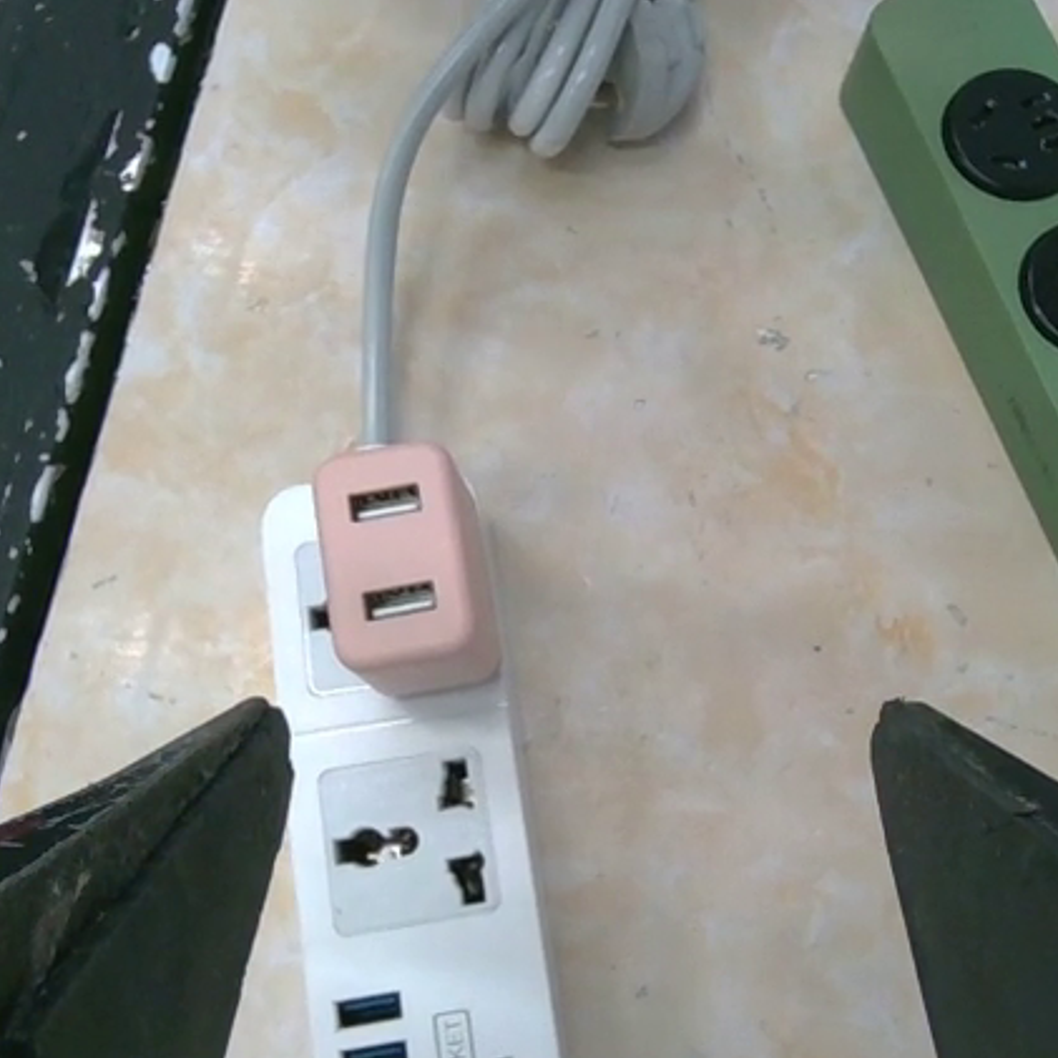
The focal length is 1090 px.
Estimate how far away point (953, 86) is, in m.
0.270
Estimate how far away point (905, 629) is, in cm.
26.8
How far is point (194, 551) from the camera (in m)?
0.266
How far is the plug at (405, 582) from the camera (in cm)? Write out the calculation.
Actual span ≈ 4.5 cm
Endpoints: (383, 449), (423, 691)
Span in the image = √((423 - 383)² + (691 - 449)²) = 245 px
Depth = focal length · actual span / span in the image = 1090 · 4.5 / 245 = 20.0 cm
